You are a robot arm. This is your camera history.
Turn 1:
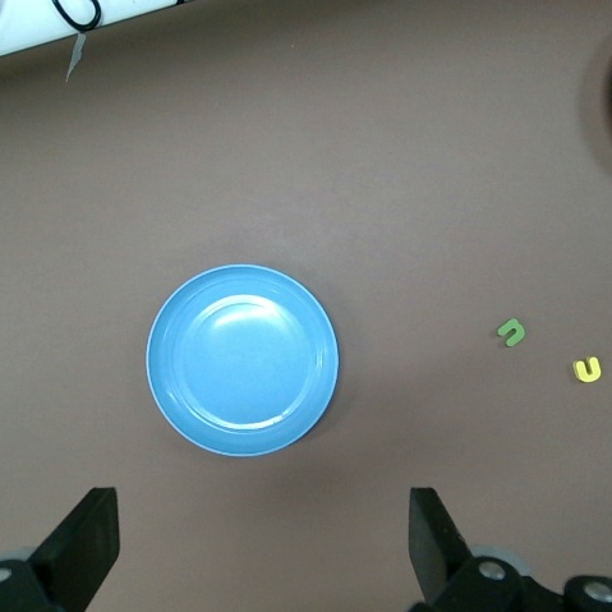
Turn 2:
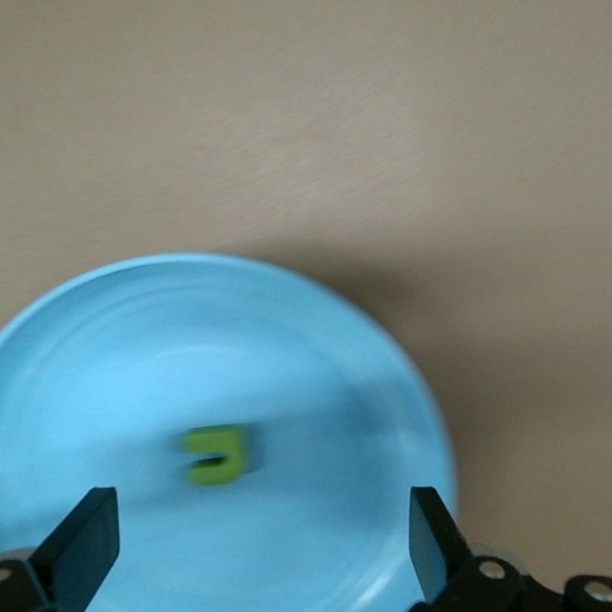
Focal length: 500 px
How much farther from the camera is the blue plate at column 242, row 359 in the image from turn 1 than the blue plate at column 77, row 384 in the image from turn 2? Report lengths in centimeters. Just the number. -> 32.4
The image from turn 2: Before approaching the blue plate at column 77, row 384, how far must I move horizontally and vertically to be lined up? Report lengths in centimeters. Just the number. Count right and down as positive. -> [-7.9, -2.9]
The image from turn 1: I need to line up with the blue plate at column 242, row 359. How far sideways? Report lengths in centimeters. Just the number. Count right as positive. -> -4.8
